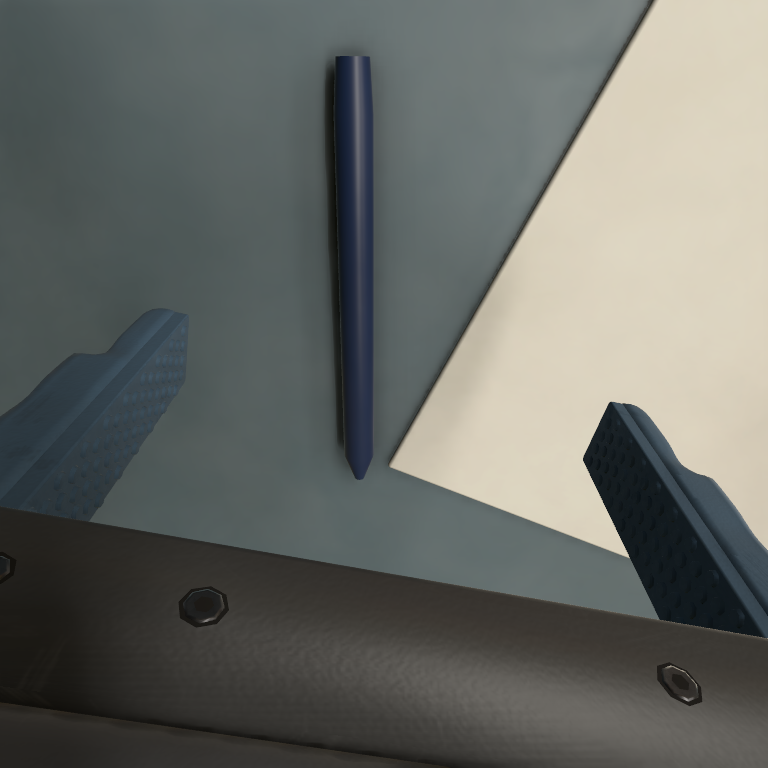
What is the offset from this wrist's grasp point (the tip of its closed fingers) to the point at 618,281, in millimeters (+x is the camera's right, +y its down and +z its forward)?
(78, -37, 46)

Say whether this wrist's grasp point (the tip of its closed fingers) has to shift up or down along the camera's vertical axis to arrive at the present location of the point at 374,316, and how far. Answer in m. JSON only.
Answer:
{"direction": "up", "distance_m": 0.027}

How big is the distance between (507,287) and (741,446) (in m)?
0.12

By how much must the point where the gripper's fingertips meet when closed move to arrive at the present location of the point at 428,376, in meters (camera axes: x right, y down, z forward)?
(0.014, -0.005, 0.069)

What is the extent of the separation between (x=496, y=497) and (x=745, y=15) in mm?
182

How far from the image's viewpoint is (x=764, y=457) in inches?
9.17

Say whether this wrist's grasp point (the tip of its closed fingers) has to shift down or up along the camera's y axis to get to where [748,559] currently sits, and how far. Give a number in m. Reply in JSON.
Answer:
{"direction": "down", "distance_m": 0.030}

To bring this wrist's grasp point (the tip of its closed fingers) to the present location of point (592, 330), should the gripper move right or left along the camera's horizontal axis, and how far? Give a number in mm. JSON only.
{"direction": "right", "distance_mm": 72}

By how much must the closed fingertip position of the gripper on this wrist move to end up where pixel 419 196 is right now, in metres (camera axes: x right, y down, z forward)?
(0.008, -0.064, 0.036)

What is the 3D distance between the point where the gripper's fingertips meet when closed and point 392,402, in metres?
0.07

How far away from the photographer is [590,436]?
0.754ft

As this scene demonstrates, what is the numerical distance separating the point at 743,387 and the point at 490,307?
104 millimetres

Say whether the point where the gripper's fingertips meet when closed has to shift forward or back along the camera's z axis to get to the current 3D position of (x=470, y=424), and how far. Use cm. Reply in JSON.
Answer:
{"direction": "forward", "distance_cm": 7.5}

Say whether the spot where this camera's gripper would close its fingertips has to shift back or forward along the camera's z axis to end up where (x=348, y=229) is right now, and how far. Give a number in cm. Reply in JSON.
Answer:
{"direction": "forward", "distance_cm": 3.1}

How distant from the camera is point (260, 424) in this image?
23.4 centimetres

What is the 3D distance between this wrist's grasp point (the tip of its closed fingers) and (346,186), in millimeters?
69

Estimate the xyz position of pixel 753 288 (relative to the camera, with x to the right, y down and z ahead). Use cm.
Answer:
(12.8, -3.3, 19.9)

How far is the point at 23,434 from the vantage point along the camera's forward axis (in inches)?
3.56

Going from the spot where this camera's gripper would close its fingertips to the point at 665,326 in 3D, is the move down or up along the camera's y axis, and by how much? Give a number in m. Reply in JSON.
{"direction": "up", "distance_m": 0.023}

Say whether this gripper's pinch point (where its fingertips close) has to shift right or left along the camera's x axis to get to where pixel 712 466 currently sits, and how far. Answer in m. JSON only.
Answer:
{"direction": "right", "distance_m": 0.132}
